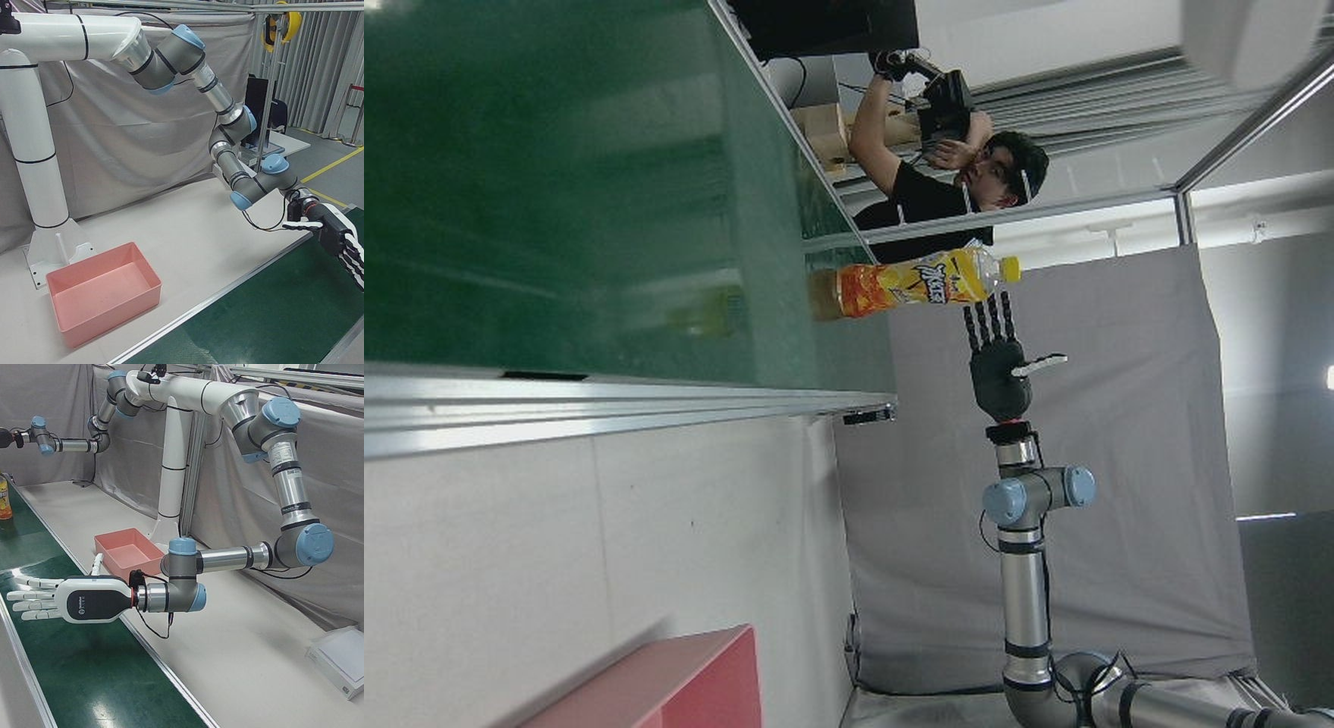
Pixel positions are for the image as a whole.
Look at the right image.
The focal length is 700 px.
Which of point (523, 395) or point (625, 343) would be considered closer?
point (523, 395)

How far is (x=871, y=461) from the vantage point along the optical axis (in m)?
1.758

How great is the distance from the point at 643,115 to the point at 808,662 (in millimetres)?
1148

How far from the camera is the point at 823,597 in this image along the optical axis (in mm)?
1451

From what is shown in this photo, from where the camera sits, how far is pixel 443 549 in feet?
1.432

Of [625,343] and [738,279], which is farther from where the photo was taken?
[738,279]

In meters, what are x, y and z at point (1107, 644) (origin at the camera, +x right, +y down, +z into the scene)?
(0.605, 0.662, 1.650)

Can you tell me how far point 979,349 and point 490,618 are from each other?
1094 mm

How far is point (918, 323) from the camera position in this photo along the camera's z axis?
1.738 meters

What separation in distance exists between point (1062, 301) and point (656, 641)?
1294 millimetres

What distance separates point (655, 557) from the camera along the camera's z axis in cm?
72.2

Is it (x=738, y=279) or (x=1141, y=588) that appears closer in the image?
(x=738, y=279)

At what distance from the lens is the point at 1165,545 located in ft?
5.398

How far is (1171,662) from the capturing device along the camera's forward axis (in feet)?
5.341

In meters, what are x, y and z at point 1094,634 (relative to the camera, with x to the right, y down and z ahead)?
(0.574, 0.642, 1.655)

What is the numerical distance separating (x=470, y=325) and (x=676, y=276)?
0.500 ft

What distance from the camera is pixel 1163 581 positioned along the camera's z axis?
164.2cm
